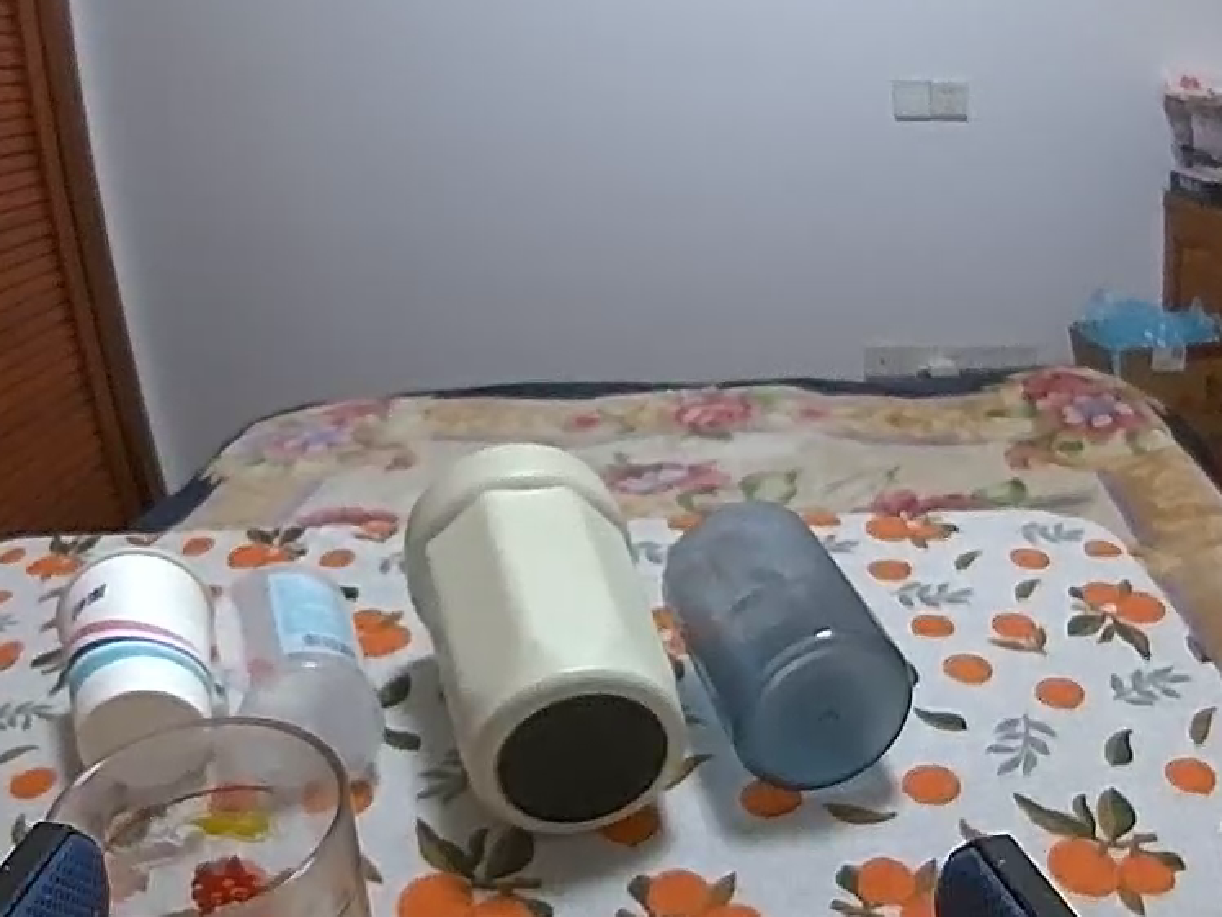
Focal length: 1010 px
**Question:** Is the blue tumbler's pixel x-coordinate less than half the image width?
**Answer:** No

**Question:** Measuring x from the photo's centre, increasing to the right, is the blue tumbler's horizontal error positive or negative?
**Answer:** Positive

